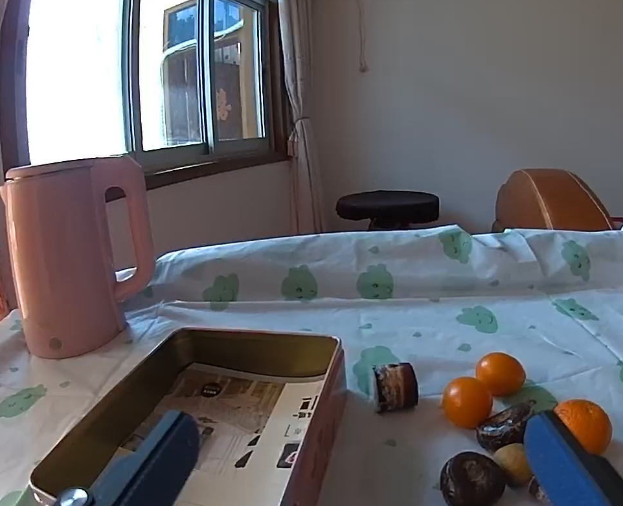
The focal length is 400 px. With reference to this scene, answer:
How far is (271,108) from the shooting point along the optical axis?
2.334 metres

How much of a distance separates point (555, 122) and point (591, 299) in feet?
7.440

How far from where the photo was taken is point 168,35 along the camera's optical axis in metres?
1.560

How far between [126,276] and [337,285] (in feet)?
0.863

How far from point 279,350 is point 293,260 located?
0.645 ft

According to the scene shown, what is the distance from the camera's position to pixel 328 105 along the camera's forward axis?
2.589 metres

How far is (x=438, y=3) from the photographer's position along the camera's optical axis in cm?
215.2

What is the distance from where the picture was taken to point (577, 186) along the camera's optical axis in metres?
1.277

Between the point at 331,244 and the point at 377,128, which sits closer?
the point at 331,244

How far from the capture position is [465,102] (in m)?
2.289

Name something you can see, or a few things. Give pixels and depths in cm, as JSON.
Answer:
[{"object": "tin", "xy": [256, 371], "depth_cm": 32.3}]

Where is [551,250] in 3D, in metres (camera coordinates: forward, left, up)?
(0.468, -0.323, 0.012)

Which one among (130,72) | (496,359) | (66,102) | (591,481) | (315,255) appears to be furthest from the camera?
(130,72)

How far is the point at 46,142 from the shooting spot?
1059 millimetres

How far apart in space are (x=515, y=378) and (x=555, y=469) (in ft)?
0.694

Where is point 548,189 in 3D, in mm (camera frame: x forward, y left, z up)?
(1308, -893, 271)

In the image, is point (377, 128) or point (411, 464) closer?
point (411, 464)

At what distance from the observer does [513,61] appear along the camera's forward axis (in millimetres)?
2093
